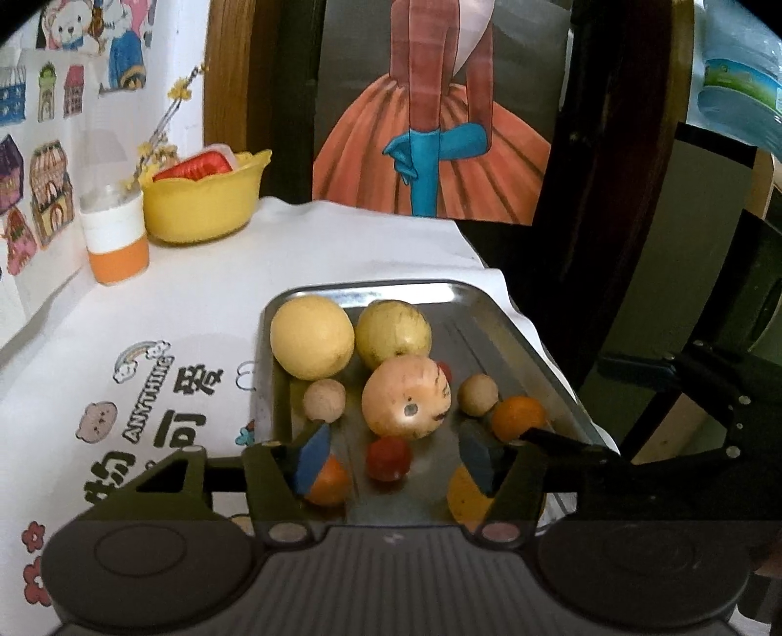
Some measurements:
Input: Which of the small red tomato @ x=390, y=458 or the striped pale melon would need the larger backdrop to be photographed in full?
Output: The striped pale melon
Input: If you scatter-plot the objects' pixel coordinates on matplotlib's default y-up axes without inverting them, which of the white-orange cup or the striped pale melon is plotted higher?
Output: The striped pale melon
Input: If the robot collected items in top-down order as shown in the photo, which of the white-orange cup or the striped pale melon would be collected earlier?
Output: The white-orange cup
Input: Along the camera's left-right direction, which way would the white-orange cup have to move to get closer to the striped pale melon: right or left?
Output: Right
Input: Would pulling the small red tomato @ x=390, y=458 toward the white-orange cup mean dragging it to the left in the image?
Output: Yes
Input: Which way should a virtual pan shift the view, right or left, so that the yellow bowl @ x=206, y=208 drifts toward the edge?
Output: Right
